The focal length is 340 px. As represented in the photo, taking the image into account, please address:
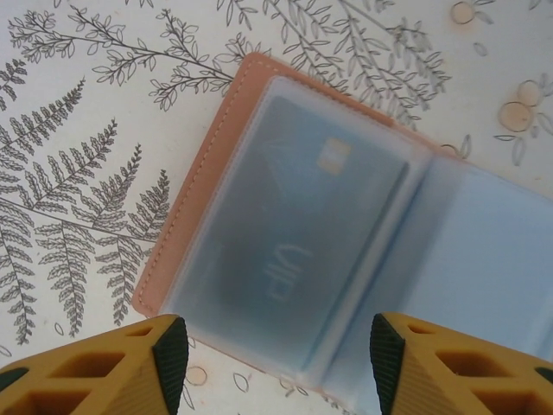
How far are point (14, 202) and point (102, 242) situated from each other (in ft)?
0.117

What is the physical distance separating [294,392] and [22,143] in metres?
0.140

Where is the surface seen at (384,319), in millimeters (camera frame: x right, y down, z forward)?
(27, 28, 85)

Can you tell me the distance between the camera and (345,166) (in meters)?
0.118

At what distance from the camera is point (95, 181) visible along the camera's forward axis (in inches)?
4.97

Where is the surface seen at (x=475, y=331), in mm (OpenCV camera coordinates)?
(71, 45, 122)

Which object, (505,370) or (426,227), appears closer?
(505,370)

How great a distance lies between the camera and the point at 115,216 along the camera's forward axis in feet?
0.418

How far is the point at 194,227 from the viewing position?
122 mm

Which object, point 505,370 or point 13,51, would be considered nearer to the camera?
point 505,370

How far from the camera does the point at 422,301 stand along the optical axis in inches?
4.74

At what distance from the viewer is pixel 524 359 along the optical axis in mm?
66

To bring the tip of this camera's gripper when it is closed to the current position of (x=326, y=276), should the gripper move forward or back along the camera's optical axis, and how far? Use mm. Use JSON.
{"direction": "forward", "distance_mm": 27}

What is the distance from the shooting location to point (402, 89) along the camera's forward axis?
0.126 meters

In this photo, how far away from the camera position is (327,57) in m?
0.124

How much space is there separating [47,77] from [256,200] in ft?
0.291

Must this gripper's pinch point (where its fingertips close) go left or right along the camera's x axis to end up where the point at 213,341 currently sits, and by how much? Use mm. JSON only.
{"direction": "left", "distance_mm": 24}

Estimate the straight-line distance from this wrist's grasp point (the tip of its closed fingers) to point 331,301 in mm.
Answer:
34

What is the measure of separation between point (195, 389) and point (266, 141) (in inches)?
3.92

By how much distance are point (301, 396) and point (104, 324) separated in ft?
0.267

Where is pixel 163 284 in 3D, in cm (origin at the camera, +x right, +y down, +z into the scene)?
(-4.2, 2.9, 12.5)

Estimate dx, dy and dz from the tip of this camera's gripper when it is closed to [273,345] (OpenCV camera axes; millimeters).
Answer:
(-2, 16, 30)

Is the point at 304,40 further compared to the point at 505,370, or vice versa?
the point at 304,40

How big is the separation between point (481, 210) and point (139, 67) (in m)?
0.132

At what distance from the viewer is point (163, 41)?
0.123 meters
